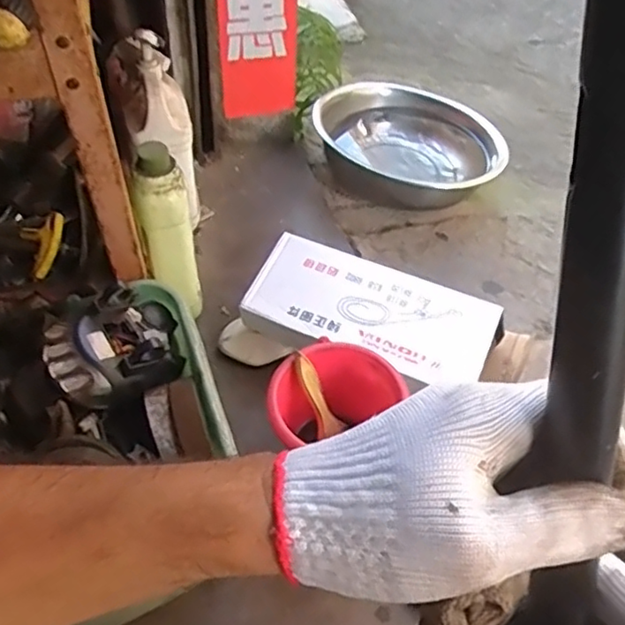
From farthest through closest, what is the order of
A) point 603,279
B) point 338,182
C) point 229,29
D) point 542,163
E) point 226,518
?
point 542,163, point 338,182, point 229,29, point 226,518, point 603,279

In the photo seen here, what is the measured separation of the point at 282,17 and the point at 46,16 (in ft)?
2.058

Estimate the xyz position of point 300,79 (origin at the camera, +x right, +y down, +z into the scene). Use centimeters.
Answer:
(-2.3, -45.1, 120.0)

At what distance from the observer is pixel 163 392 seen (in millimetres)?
645

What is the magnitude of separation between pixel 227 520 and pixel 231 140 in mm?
1024

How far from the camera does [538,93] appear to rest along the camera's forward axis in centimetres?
176.2

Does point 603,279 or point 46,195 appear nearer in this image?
point 603,279

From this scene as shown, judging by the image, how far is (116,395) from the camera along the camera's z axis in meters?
0.664

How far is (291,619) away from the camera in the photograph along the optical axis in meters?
0.656

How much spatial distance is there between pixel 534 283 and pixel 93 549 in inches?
37.58

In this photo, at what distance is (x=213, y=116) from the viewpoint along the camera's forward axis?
3.650 ft

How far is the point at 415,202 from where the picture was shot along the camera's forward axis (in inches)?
44.98

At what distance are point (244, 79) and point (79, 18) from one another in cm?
60.8

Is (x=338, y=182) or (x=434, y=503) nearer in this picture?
(x=434, y=503)

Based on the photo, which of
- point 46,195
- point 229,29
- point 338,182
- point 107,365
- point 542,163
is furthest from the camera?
point 542,163

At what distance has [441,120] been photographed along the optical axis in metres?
1.291

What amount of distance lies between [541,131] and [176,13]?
0.961m

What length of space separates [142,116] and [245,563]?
0.772 meters

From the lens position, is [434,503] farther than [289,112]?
No

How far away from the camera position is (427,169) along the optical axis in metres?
1.214

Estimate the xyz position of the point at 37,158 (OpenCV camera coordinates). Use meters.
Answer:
(-0.368, -0.206, 0.829)

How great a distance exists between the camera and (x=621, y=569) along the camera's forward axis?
260mm

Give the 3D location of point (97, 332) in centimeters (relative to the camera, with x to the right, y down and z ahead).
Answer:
(-22.5, 2.1, 64.8)
